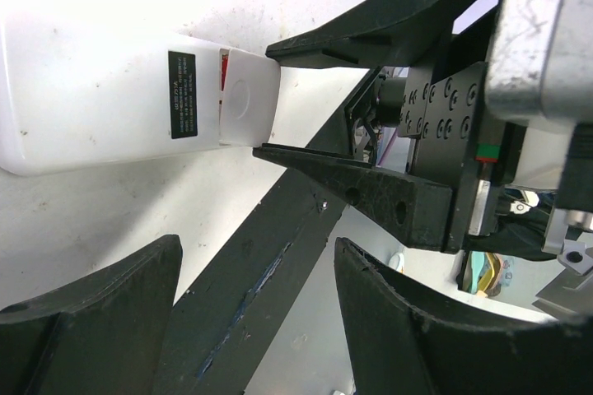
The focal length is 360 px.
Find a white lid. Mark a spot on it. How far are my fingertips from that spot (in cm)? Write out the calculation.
Where the fingertips would meet: pixel (256, 242), depth: about 14.9 cm
White lid: pixel (252, 76), depth: about 18.8 cm
Ahead = object depth - fingertip depth = 18.8 - 14.9 = 3.9 cm
Right of the fingertips: about -0.4 cm
Down from the fingertips: about -8.4 cm
Distance = sqrt(ahead^2 + right^2 + down^2) = sqrt(3.9^2 + (-0.4)^2 + (-8.4)^2) = 9.3 cm
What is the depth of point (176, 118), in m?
0.159
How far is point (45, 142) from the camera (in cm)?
11.3
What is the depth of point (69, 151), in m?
0.120
